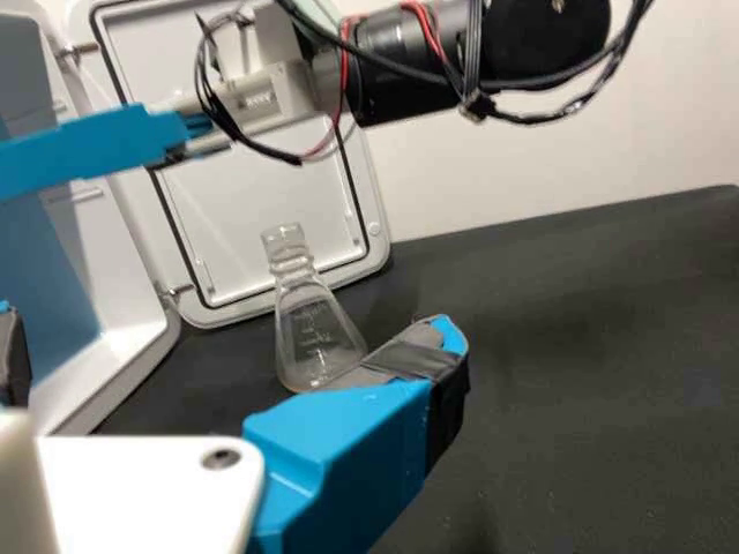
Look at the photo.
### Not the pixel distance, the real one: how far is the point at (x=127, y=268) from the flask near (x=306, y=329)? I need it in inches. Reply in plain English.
Straight-line distance, the point at (x=127, y=268) to the flask near (x=306, y=329): 11.1 inches.

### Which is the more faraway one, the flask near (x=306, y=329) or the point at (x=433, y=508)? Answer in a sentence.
Out of the flask near (x=306, y=329) and the point at (x=433, y=508), the one further from the camera is the flask near (x=306, y=329).

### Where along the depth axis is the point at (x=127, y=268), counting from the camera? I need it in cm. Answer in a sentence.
The point at (x=127, y=268) lies at roughly 58.5 centimetres from the camera.

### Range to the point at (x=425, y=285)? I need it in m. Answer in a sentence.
Measured from the camera, the point at (x=425, y=285) is 0.590 metres away.

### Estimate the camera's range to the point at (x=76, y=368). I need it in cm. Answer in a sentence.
The camera sees the point at (x=76, y=368) at a depth of 55.6 centimetres.

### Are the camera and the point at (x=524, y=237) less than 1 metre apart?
yes

